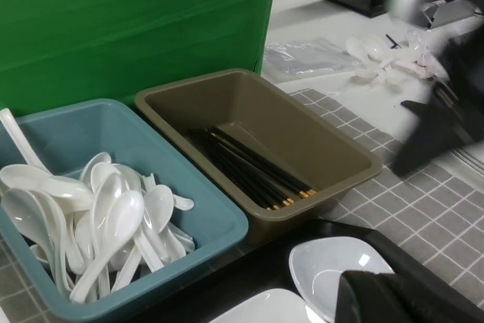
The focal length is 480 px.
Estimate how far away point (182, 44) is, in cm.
70.3
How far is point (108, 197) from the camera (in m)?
0.535
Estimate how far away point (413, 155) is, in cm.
36.7
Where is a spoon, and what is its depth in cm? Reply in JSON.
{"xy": [6, 118], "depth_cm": 57.7}
